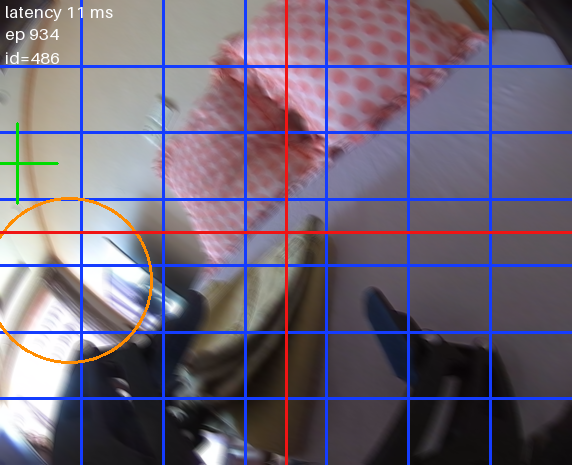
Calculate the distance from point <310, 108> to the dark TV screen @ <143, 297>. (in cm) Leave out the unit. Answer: 134.6
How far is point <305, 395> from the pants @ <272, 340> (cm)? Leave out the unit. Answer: 4.8
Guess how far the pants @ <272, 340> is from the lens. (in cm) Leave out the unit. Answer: 14.7
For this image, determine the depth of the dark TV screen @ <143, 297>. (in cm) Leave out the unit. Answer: 111.4
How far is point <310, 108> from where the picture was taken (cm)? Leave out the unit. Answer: 37.6
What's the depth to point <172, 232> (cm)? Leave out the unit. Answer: 92.9
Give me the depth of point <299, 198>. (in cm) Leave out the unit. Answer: 41.9
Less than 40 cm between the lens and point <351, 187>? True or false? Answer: true
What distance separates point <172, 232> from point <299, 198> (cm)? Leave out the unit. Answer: 75.5
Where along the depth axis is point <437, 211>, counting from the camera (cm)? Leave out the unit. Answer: 13.6
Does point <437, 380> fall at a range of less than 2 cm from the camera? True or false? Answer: false
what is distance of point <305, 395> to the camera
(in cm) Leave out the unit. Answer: 11.9
